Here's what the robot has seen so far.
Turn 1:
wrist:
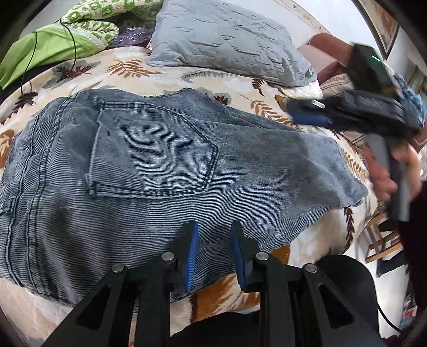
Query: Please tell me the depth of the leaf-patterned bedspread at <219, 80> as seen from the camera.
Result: 38.3 cm
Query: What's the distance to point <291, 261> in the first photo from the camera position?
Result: 16.2 cm
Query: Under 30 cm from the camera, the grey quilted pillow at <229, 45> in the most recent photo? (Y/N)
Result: N
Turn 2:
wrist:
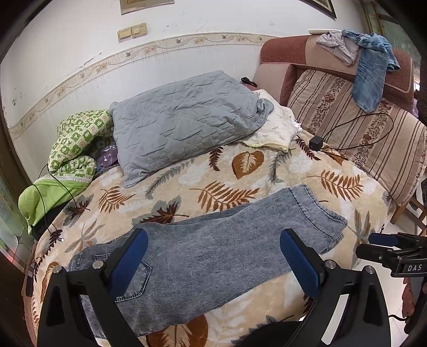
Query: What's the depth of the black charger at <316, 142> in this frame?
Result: 52.3 cm
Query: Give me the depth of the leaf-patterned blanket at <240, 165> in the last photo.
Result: 53.6 cm
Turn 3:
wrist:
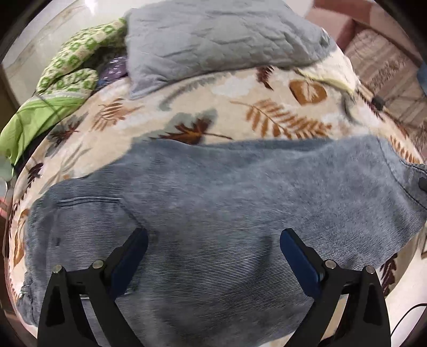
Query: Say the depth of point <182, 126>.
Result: 25.1 cm
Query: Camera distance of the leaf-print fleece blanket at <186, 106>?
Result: 28.6 cm
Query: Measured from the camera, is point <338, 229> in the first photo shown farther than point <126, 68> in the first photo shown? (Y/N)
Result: N
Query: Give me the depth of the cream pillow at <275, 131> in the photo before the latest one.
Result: 57.3 cm
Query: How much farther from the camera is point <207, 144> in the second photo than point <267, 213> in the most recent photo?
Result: 46.0 cm
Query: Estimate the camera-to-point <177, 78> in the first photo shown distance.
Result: 32.1 cm
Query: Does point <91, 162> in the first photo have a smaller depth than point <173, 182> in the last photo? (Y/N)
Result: Y
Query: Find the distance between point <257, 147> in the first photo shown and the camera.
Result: 19.9 cm
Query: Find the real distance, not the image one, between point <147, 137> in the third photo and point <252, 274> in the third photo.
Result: 24.1 cm
